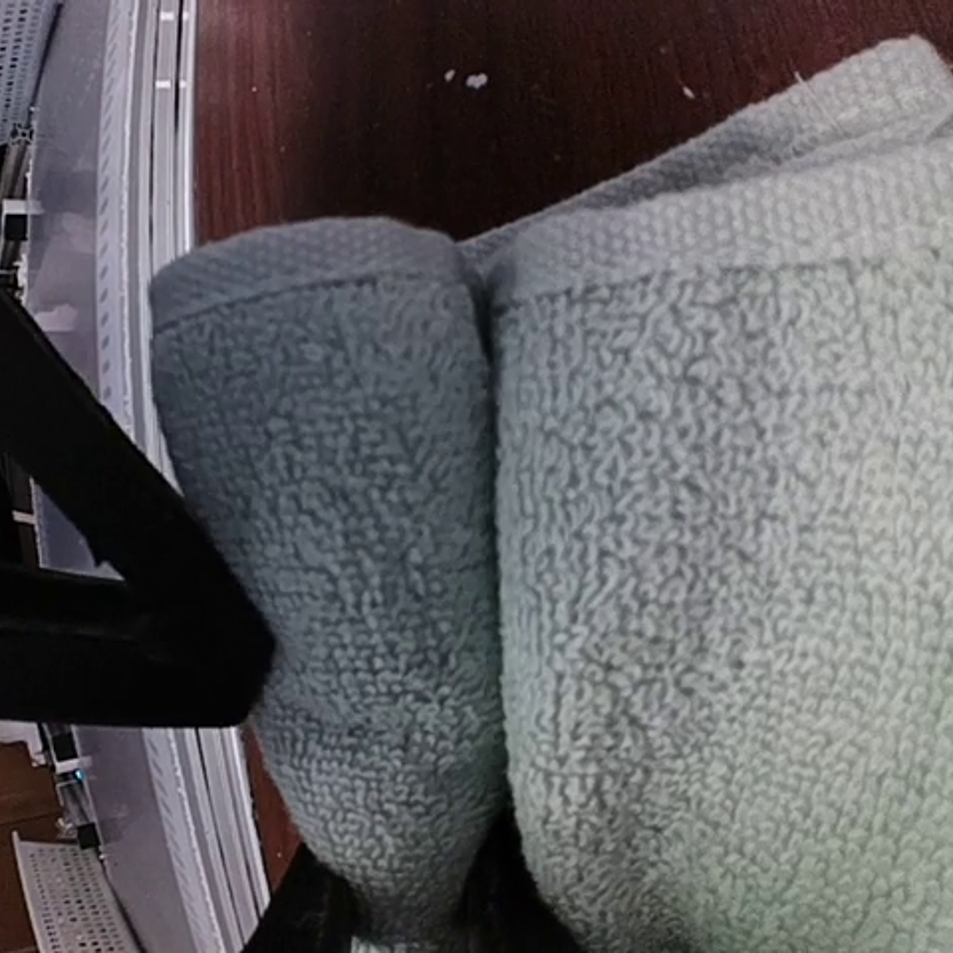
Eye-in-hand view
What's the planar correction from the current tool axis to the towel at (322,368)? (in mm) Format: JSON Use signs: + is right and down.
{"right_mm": -9, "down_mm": -72}
